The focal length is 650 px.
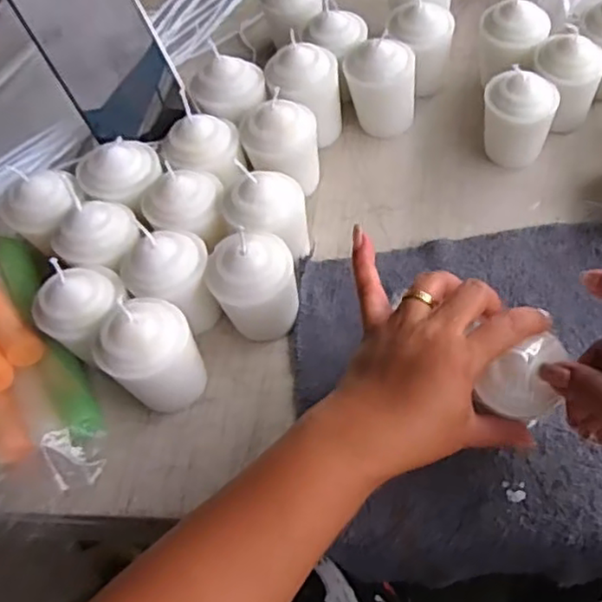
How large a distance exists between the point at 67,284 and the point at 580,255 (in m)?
0.358

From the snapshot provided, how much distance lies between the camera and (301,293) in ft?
1.606

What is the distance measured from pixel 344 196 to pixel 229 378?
18.6cm

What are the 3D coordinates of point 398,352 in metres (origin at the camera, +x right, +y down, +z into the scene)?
(0.055, 0.029, 0.341)

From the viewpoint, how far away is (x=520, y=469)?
38.3 cm

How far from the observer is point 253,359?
0.470m

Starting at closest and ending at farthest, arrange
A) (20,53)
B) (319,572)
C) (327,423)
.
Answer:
(327,423), (319,572), (20,53)

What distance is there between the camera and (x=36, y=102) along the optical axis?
24.36 inches

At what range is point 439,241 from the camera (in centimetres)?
49.5

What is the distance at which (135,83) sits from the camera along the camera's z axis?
0.545 meters

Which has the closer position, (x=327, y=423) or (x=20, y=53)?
(x=327, y=423)

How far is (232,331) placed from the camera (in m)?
0.489

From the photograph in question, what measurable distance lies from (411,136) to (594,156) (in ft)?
0.518

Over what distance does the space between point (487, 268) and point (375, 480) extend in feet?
0.710

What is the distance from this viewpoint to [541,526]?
1.181ft

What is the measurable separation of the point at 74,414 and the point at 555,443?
31.4 centimetres

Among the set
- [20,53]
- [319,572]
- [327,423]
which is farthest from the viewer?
[20,53]

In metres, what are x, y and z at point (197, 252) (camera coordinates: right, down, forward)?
(-0.064, -0.029, 0.458)

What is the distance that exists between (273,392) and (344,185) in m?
0.200

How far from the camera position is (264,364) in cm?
46.5

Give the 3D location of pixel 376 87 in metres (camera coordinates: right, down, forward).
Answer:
(0.067, -0.168, 0.540)
